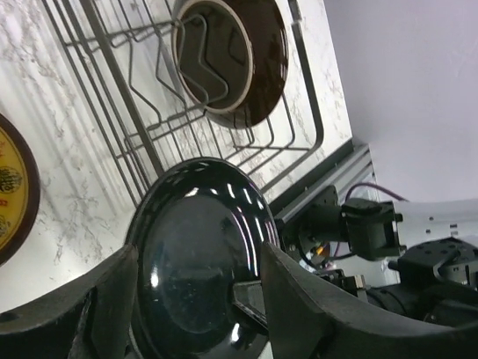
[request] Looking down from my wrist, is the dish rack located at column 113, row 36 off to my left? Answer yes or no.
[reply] Yes
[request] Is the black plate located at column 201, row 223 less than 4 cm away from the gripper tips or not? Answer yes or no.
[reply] No
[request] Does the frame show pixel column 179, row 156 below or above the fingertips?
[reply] Above
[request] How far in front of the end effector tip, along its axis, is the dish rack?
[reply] 28.4 cm
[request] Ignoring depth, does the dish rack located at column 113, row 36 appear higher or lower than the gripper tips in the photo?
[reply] Higher
